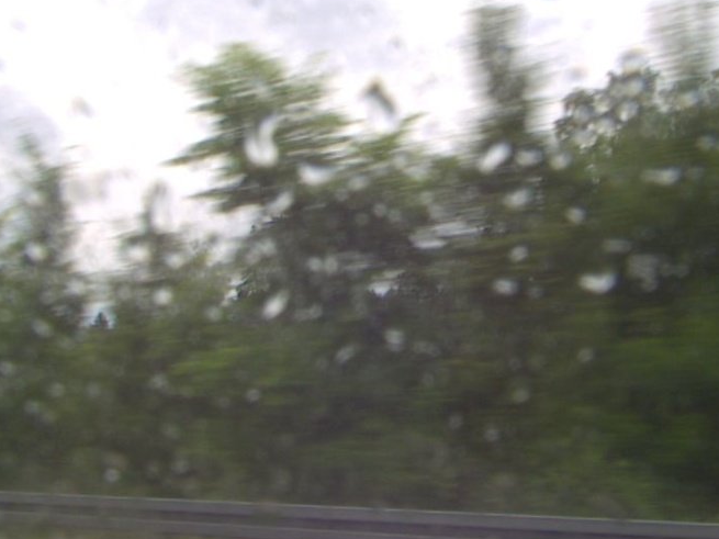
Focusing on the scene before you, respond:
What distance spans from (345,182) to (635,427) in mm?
5172

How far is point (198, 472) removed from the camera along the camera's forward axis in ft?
47.0

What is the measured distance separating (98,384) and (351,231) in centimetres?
453

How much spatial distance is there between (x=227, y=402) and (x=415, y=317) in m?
2.93

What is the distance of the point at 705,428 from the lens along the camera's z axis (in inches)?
387

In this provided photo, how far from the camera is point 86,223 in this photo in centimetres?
1633

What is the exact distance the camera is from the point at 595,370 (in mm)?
10581

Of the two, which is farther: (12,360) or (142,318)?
(12,360)

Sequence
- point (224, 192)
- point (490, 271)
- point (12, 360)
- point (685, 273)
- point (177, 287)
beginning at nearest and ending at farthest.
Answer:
1. point (685, 273)
2. point (490, 271)
3. point (224, 192)
4. point (177, 287)
5. point (12, 360)

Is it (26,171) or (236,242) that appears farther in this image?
(26,171)

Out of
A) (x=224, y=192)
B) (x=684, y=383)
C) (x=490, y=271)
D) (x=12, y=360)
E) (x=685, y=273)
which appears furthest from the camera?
(x=12, y=360)

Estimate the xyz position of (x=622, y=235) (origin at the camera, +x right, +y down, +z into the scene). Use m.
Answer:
(2.59, -0.31, 10.77)

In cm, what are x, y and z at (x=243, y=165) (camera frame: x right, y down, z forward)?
(-130, -109, 1218)

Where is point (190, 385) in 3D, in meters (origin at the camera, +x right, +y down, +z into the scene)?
(-2.00, 1.33, 12.67)

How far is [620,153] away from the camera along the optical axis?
10231mm

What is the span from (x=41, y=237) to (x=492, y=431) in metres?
8.05

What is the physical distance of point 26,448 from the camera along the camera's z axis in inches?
633

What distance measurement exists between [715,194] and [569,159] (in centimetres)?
180

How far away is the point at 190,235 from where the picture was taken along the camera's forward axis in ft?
48.1

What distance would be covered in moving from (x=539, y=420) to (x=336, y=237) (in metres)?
3.05

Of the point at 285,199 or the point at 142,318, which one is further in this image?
the point at 142,318

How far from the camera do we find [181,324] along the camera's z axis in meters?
13.1

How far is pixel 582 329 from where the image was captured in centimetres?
1047
